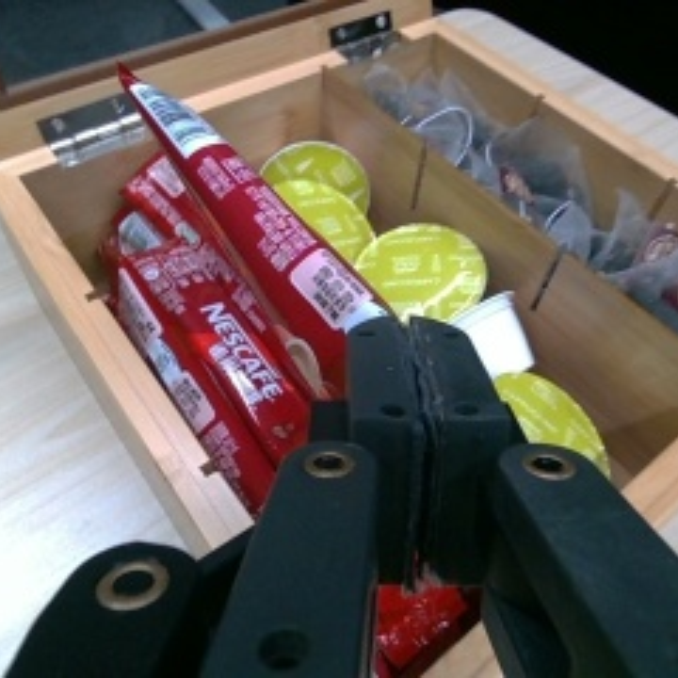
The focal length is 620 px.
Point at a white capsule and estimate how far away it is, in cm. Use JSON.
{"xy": [495, 331], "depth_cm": 21.7}
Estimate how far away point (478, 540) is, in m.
0.083
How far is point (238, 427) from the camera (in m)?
0.168
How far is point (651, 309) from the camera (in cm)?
22.0
